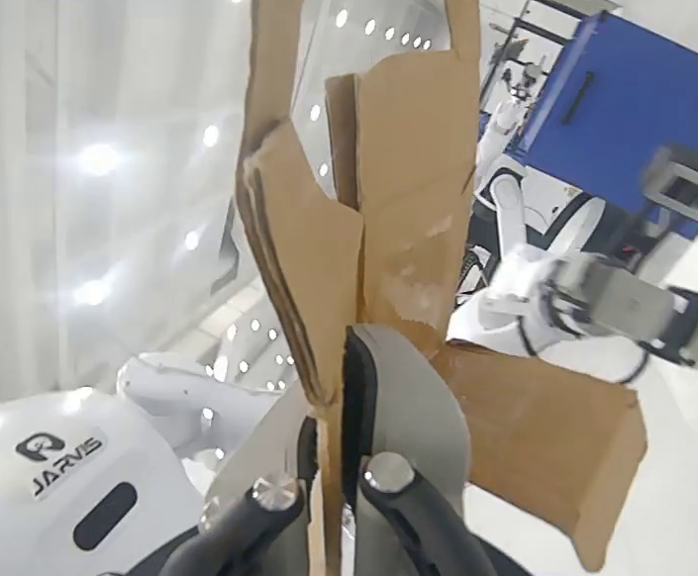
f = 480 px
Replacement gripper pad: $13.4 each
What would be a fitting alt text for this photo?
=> A robot gripper pinches an opened-out cardboard box in a bright white room with other robotic equipment nearby.
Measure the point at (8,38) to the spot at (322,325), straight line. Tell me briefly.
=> Looks like 4.51 m.
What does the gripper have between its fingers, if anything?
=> The gripper is holding a piece of brown cardboard.
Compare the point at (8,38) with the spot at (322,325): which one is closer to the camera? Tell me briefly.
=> The spot at (322,325) is closer to the camera.
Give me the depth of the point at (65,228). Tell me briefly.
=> 4.50 m or so.
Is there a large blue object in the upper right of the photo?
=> Yes, there is.
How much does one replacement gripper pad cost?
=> $13.4
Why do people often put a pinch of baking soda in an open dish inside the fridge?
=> It helps absorb unpleasant smells.
